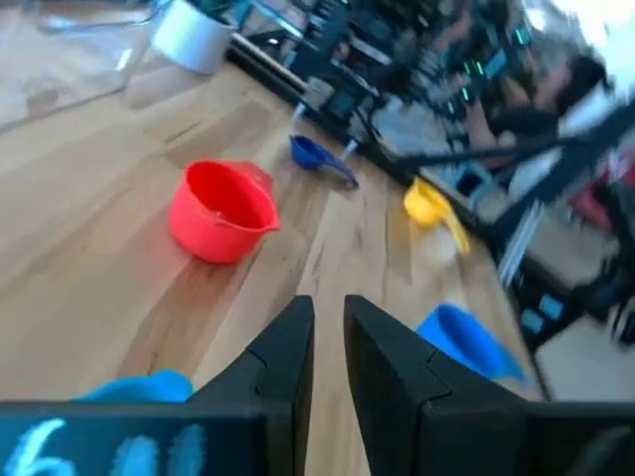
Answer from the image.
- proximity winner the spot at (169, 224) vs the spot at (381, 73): The spot at (169, 224)
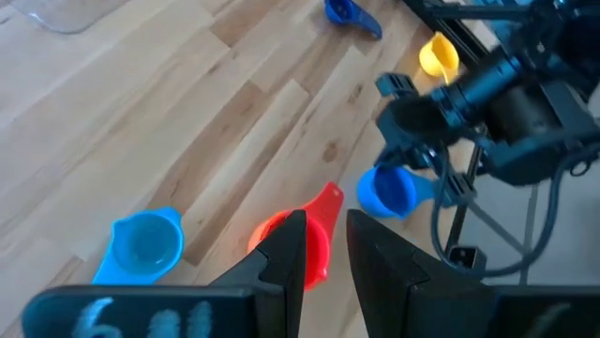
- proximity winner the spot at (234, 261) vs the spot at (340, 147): The spot at (234, 261)
